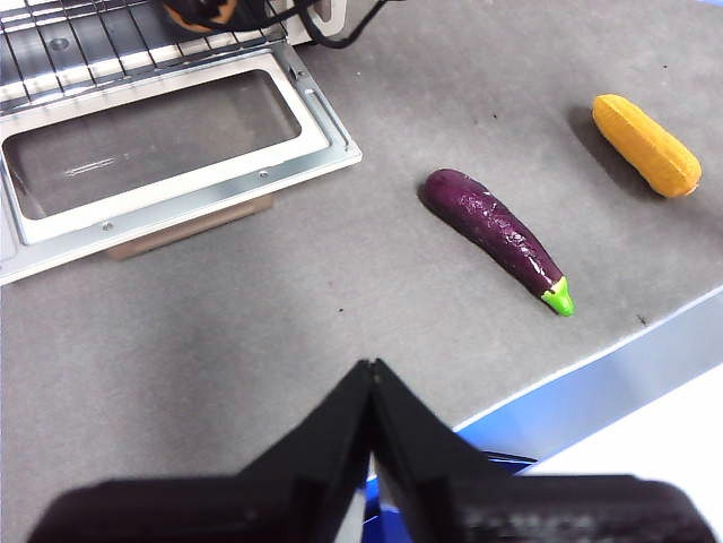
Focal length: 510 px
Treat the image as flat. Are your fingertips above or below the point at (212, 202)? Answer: The fingertips appear below the point at (212, 202) in the image.
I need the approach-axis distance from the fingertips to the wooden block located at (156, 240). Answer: 29.6 cm along the approach axis.
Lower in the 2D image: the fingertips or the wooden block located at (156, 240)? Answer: The fingertips are lower in the 2D image.
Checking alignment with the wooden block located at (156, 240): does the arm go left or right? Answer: Pretty sure it's left.
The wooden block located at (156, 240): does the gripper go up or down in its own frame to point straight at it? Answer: Move down.
